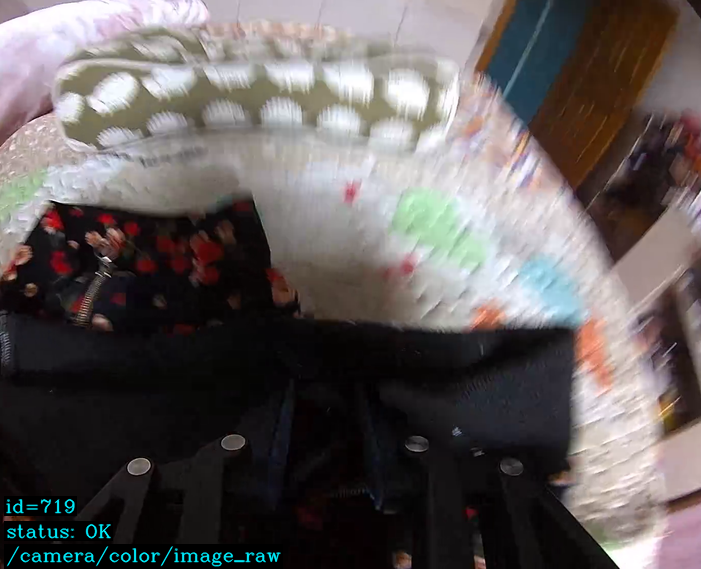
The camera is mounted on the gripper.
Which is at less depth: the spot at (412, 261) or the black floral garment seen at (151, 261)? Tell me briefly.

I'd say the black floral garment seen at (151, 261).

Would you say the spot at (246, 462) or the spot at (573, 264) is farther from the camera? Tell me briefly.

Probably the spot at (573, 264).

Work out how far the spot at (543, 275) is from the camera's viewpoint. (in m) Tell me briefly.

Estimated at 0.280 metres.

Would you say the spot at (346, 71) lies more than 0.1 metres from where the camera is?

Yes

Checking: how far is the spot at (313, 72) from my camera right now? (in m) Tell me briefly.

0.234 metres, roughly.

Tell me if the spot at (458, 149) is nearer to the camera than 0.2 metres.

No

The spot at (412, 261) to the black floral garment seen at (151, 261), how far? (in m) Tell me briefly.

Around 0.181 metres.

